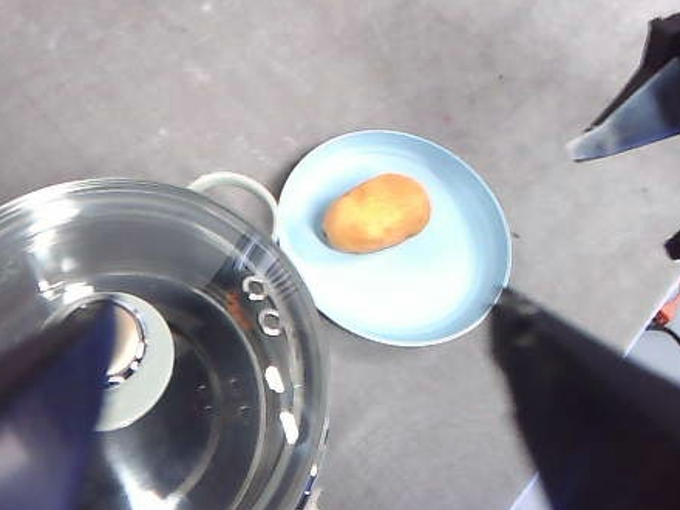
| the lid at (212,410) vertical misalignment, end effector frame (centimetres) | 20 down |
| fingertips to the potato (centimetres) | 44 |
| forward distance from the gripper tips along the tool axis to the lid (centimetres) | 22 |
| the lid left or right of hand | left |
